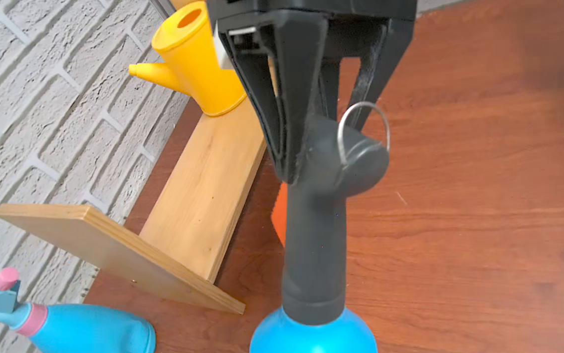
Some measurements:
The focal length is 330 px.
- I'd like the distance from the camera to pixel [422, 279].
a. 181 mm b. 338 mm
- b. 338 mm
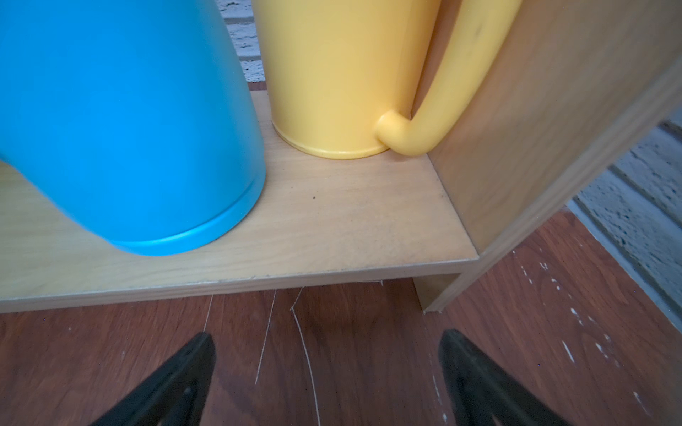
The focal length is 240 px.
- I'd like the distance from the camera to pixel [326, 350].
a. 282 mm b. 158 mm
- b. 158 mm
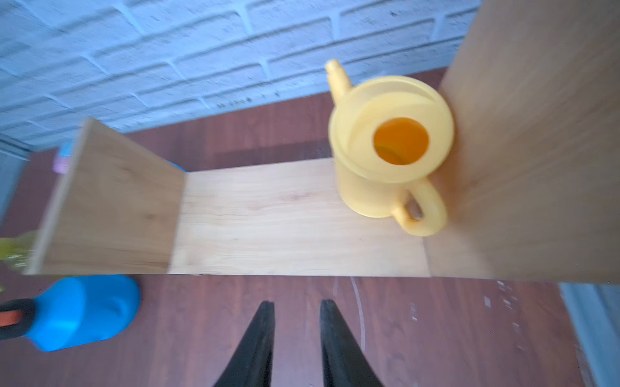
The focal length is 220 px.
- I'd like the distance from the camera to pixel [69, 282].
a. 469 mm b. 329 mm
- b. 329 mm
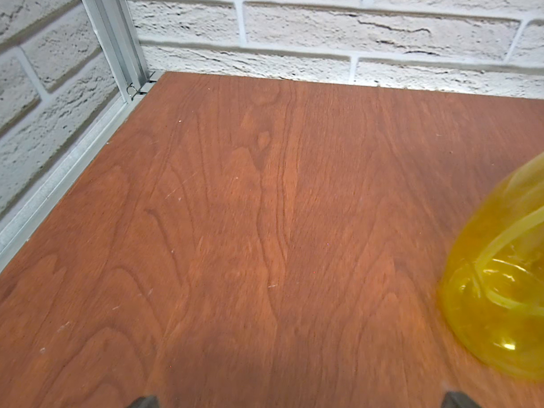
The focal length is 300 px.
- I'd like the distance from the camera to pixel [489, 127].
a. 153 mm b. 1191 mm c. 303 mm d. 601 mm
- c. 303 mm
